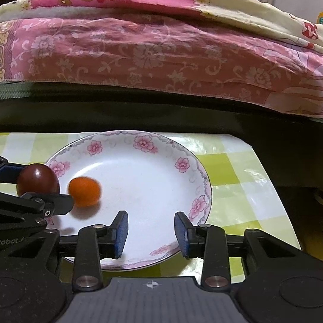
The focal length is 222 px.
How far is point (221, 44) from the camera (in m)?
0.268
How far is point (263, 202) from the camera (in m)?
0.236
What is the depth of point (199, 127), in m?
0.327
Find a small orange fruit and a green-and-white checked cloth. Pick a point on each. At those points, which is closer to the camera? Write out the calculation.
Small orange fruit: at (84, 191), depth ≈ 20.5 cm
Green-and-white checked cloth: at (235, 179), depth ≈ 26.4 cm
Depths: 20.5 < 26.4
Closer: small orange fruit
